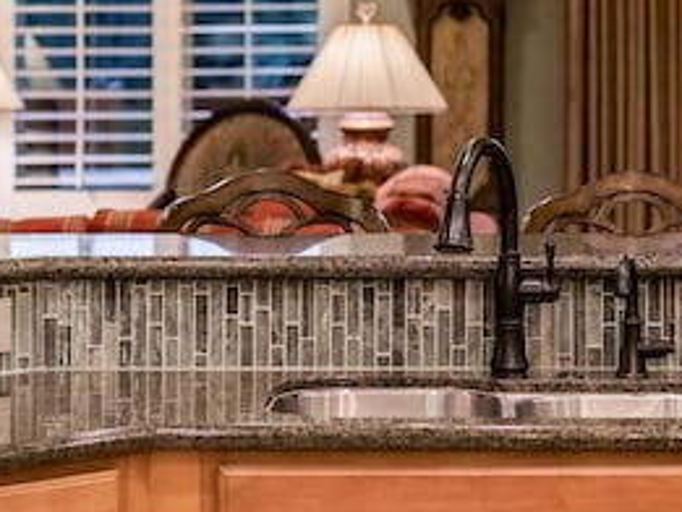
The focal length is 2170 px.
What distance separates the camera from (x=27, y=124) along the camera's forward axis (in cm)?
829

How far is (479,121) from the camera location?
804 cm

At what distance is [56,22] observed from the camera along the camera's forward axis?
831 centimetres

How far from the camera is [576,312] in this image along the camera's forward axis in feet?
10.7

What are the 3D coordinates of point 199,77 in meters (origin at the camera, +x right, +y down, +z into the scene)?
(-0.53, -0.68, 8.25)

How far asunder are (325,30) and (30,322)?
506 cm

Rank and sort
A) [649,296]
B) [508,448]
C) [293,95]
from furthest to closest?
[293,95] > [649,296] > [508,448]

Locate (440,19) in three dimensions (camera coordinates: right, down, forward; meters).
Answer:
(0.37, -0.89, 8.09)

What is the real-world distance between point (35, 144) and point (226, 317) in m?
5.13

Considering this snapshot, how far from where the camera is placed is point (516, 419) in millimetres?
3129

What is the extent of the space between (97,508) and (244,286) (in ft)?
2.05

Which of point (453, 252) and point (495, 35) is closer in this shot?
point (453, 252)

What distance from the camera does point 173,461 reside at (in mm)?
2784

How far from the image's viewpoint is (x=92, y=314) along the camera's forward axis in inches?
130

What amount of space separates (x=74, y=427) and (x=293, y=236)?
1.22 meters

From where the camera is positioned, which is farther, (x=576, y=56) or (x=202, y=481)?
(x=576, y=56)

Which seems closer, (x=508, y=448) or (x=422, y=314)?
(x=508, y=448)

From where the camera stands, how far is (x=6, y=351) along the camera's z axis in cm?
325

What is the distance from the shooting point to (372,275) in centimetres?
326

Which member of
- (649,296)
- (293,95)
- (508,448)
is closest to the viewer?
(508,448)

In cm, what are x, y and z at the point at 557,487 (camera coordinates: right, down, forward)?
(27, 29, 275)

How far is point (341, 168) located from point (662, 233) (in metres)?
3.52

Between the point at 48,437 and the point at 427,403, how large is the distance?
66 cm
